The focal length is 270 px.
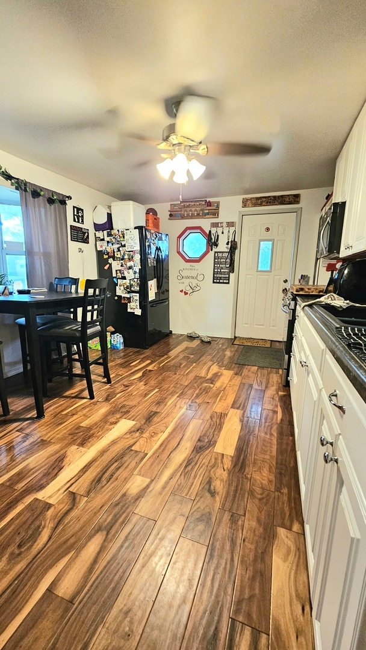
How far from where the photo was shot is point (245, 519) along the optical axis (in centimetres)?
121

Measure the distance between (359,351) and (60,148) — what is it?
295cm

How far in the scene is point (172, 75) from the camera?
154cm

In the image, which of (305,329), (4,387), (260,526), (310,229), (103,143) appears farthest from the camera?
(310,229)

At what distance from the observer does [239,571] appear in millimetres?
1003

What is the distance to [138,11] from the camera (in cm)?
119

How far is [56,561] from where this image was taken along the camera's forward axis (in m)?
1.03

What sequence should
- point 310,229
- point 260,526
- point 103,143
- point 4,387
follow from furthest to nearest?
point 310,229 → point 103,143 → point 4,387 → point 260,526

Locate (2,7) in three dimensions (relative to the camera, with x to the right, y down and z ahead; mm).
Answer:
(-786, -1384, 1161)

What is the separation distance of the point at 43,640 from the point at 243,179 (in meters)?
3.86

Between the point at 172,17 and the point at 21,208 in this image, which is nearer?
the point at 172,17

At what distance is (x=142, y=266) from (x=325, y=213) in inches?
87.2

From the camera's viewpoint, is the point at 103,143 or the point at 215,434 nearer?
the point at 215,434

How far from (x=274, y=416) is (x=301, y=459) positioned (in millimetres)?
730

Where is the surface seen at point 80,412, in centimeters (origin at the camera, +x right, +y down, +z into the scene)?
(-81, 69, 210)

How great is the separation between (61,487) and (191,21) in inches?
92.1

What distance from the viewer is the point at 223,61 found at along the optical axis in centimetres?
143

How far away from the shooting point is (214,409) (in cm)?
217

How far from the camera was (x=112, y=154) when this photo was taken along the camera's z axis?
2.60 m

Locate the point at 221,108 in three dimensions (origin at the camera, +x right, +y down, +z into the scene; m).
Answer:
(0.27, -1.50, 1.84)

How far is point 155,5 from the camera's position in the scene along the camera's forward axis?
1.16 metres

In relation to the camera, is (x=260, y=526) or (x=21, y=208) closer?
(x=260, y=526)

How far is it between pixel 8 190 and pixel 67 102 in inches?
51.9
